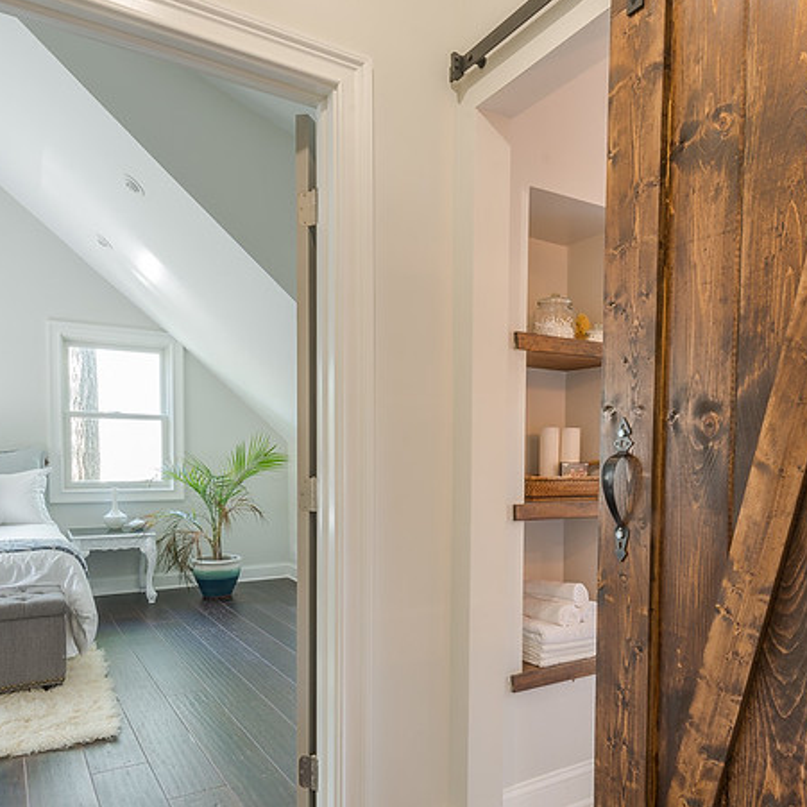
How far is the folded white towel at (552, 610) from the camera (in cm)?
231.2
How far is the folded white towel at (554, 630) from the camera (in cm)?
226.4
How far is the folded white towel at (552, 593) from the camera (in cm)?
236.9
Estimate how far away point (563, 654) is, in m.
2.268
